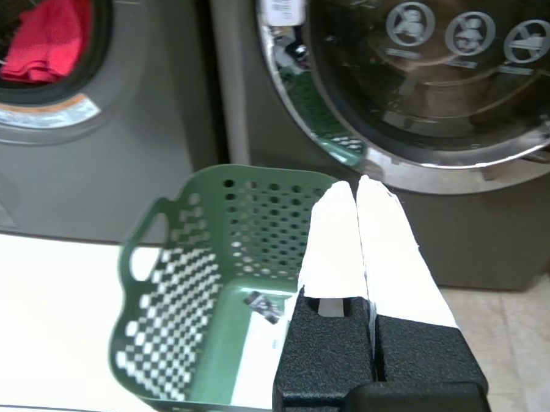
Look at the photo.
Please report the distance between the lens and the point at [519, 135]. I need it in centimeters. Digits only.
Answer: 54.9
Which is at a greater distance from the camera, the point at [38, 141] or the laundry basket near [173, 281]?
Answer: point at [38, 141]
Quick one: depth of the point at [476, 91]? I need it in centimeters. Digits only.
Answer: 52.1
